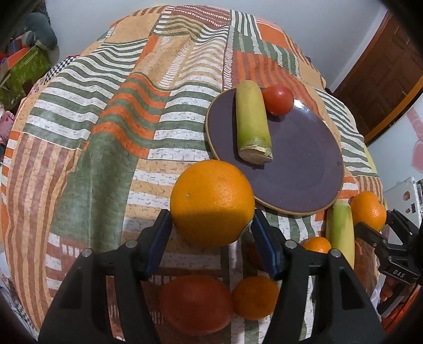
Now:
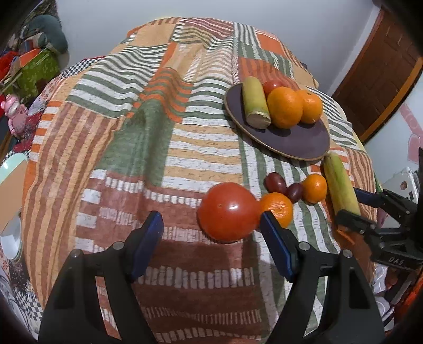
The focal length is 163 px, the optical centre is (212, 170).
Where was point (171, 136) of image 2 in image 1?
[131, 184]
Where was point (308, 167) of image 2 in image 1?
[313, 216]
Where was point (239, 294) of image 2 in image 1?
out of view
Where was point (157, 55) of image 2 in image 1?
[134, 52]
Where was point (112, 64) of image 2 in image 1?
[76, 72]
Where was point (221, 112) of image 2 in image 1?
[201, 138]
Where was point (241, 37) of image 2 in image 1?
[238, 27]
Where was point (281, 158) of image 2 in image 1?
[279, 213]
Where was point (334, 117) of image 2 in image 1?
[345, 130]
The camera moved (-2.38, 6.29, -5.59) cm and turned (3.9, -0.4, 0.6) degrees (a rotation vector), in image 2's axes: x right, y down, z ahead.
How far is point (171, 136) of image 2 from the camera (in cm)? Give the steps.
Match in image 1: (131, 184)
Lens distortion: too large to triangulate
Estimated depth ≈ 18.9 cm
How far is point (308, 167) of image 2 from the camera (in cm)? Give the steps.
Match in image 1: (313, 216)
Lens distortion: too large to triangulate
Estimated depth ≈ 20.0 cm
